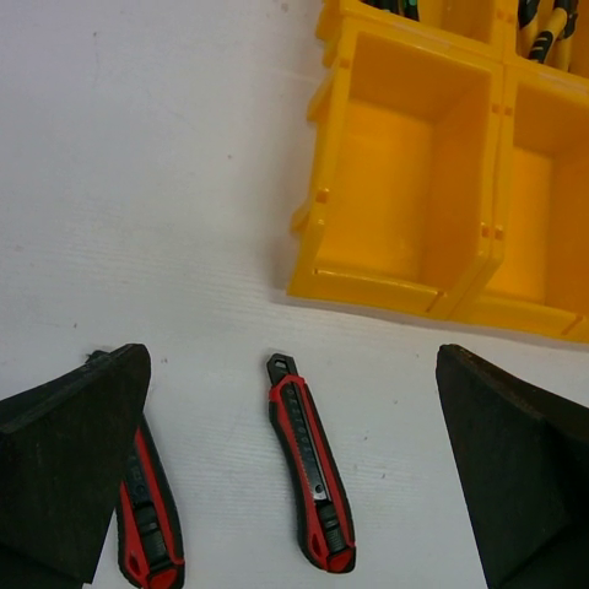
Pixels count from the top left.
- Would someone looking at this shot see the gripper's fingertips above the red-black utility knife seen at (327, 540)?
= yes
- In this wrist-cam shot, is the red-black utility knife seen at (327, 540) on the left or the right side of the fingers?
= right
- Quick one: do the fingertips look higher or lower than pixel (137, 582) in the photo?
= higher
